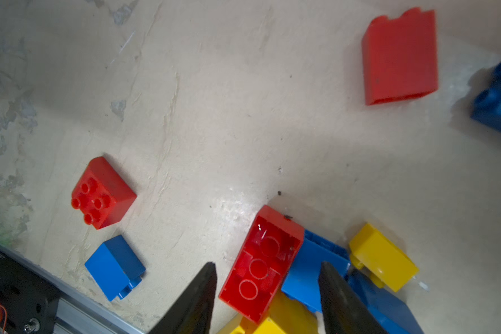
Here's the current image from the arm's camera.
Depth-wise, along the approach, the yellow brick seen at (x=375, y=253) lies in front of the fingers by 1.7 centimetres.
In the photo, the blue lego seen at (x=113, y=265) is found to the left of the gripper.
Relative to my fingers, the blue brick seen at (x=319, y=250) is on my right.
